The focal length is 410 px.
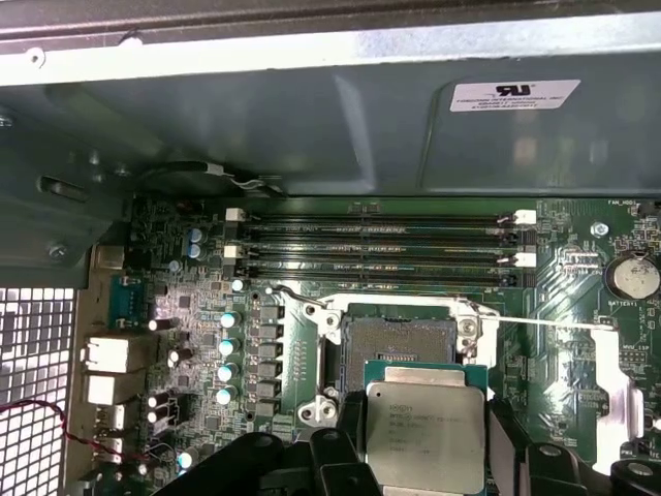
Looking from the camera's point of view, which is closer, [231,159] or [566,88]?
[566,88]

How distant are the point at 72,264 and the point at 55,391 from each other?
0.07 m

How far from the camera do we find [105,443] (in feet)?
0.75

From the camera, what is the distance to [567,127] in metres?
0.13

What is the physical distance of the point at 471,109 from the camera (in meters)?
0.12

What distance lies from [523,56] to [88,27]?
90 mm

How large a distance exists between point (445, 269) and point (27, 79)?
189 millimetres

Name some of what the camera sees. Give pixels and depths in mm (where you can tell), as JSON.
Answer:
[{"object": "cpu", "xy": [426, 435], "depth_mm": 149}, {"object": "case", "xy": [311, 135], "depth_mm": 151}, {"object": "green board", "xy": [301, 352], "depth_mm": 228}, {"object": "thin wire lever", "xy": [547, 322]}]

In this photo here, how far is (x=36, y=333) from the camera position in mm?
193

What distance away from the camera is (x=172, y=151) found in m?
0.18

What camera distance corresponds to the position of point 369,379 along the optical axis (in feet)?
0.53

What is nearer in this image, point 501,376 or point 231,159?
point 231,159

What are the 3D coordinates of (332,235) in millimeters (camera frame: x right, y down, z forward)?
(2, -12, 232)

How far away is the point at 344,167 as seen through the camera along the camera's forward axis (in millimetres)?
187

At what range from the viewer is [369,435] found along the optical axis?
0.15 m

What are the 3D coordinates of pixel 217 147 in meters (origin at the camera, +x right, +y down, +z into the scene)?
(-0.047, -0.046, 0.172)

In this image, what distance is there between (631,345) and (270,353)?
7.31 inches

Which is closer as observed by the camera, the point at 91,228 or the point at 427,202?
the point at 91,228
